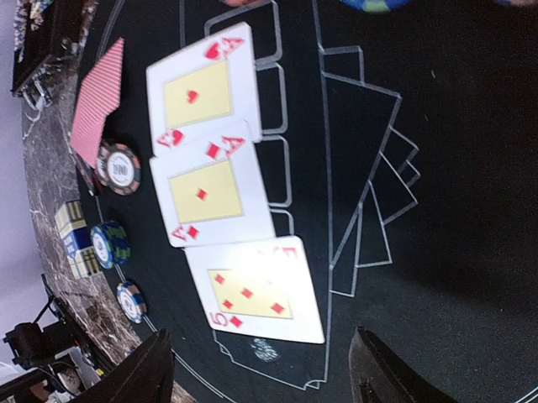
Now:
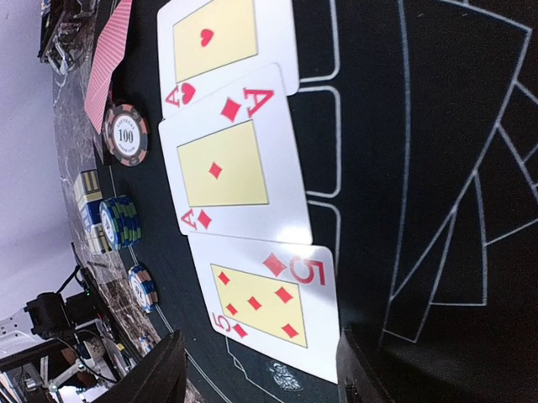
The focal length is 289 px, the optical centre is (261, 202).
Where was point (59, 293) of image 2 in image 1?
[36, 323]
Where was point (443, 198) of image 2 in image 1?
[353, 199]
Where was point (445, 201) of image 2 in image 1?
[354, 200]
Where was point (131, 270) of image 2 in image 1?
[121, 286]
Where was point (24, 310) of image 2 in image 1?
[4, 340]
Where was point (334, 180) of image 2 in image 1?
[285, 194]
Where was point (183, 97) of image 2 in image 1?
[173, 141]
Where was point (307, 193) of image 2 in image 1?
[269, 205]
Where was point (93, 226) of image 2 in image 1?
[79, 251]
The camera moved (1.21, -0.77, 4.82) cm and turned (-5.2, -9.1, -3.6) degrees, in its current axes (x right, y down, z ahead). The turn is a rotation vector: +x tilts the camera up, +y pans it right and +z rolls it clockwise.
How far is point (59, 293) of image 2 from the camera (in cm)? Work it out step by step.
In image 1: (36, 323)
Lens distortion: too large to triangulate
Estimated depth ≈ 47.1 cm
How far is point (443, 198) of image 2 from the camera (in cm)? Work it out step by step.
In image 1: (353, 199)
Lens distortion: too large to triangulate
Estimated depth ≈ 6.2 cm
